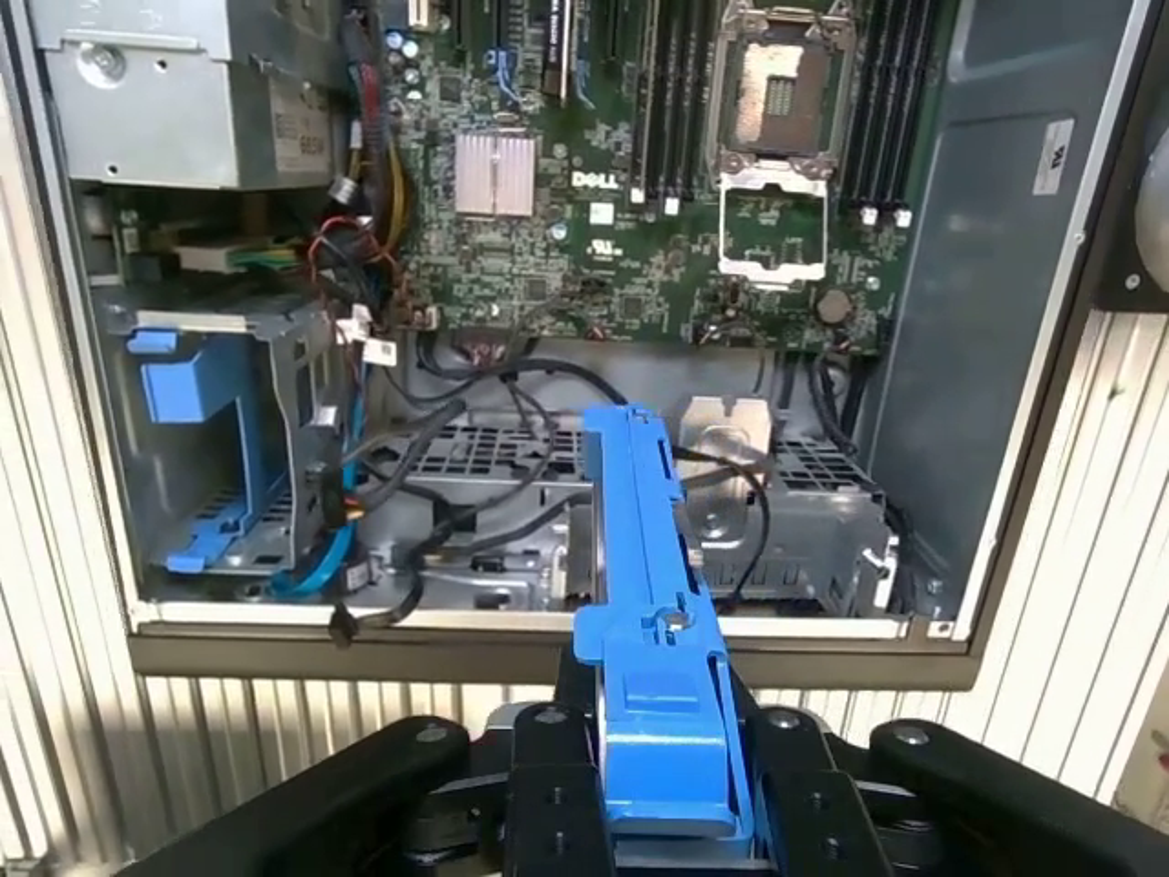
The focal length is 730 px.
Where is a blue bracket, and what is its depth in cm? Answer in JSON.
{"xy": [671, 750], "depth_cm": 10.4}
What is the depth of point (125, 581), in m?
0.331
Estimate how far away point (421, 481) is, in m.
0.397
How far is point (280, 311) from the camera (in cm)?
34.4
